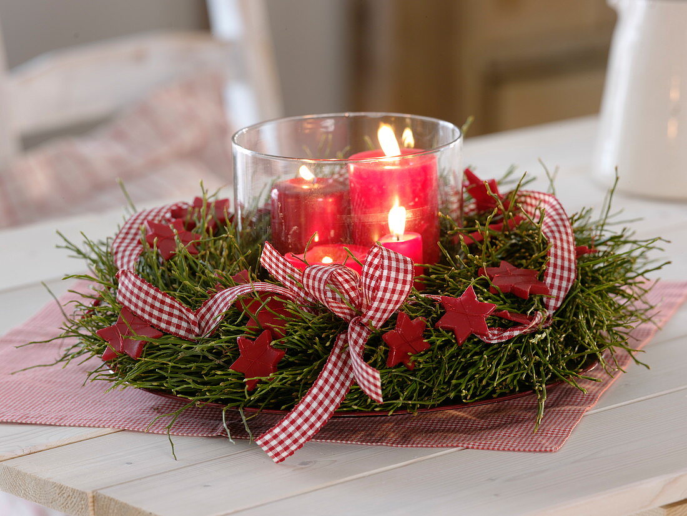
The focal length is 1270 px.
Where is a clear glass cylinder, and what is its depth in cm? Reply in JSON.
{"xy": [349, 183], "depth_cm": 83.2}
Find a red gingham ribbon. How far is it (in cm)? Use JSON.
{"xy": [361, 317], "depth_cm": 77.8}
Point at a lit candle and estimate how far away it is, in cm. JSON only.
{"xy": [396, 187], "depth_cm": 83.3}
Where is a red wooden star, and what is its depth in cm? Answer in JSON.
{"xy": [514, 280], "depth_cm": 81.9}
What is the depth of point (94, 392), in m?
0.86
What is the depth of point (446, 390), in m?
0.79
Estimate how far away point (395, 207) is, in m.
0.83
